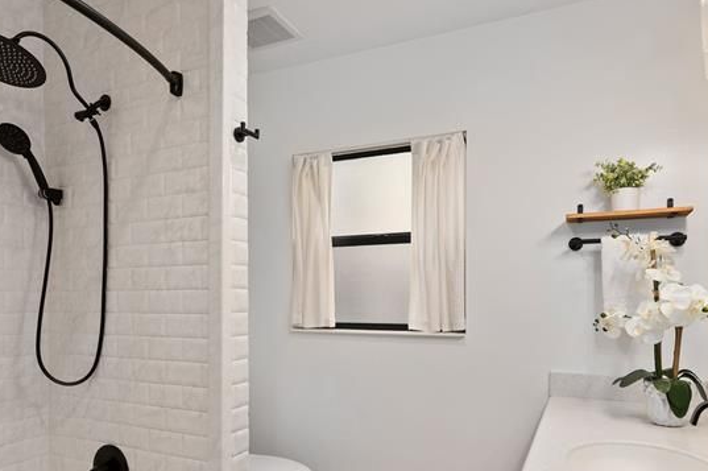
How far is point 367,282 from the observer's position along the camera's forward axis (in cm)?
282

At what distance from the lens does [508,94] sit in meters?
2.56

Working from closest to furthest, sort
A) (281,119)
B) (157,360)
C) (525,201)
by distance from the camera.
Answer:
(157,360) < (525,201) < (281,119)

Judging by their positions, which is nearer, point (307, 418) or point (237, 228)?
point (237, 228)

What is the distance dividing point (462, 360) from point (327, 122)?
1.43m

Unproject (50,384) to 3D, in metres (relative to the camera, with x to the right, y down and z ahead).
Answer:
(-1.22, 0.61, 1.98)

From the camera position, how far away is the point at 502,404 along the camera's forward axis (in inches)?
92.8

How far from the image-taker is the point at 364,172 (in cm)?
288

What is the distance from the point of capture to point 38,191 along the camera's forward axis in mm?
2063

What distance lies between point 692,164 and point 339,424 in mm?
1928

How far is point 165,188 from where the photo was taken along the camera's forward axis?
1.84 meters

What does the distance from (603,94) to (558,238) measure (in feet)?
2.05

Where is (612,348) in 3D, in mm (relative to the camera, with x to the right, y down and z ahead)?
(1065, 489, 2231)

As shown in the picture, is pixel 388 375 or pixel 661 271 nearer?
pixel 661 271

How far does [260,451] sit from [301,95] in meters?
1.99

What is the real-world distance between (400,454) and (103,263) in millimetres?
1630

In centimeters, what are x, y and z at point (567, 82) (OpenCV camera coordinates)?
(91, -64, 246)

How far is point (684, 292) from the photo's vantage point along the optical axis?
5.96 ft

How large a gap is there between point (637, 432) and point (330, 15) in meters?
2.09

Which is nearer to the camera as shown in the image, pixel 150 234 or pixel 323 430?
pixel 150 234

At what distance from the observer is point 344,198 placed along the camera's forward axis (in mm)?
2913

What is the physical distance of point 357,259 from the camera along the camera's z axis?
2.86m

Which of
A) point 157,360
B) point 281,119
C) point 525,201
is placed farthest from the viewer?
point 281,119
